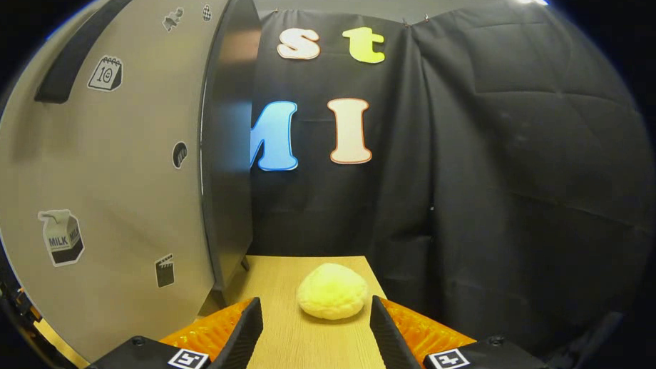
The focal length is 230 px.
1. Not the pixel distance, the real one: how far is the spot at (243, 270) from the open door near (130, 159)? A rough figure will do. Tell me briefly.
approx 54 centimetres
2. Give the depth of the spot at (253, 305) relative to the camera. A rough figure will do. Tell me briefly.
About 12 centimetres from the camera.
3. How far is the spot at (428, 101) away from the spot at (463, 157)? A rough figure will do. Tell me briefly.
29 centimetres
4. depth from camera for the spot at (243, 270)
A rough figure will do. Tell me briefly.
60 centimetres, roughly.
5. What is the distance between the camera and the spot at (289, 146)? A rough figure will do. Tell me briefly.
Maybe 73 centimetres.
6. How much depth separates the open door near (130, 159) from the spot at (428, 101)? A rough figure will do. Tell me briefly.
About 62 centimetres further away.
